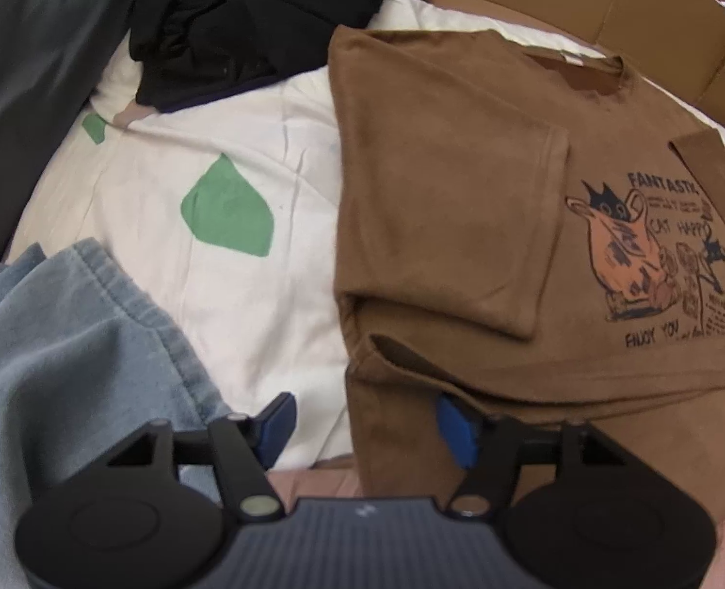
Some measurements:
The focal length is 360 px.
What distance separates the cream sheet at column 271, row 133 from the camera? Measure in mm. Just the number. 215
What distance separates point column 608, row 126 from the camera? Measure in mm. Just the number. 244
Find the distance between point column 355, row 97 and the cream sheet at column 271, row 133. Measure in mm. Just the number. 61
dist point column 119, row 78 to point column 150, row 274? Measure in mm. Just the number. 235
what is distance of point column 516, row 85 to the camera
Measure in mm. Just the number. 252
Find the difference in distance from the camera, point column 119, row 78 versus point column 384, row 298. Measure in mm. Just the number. 66
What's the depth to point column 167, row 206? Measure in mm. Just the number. 197
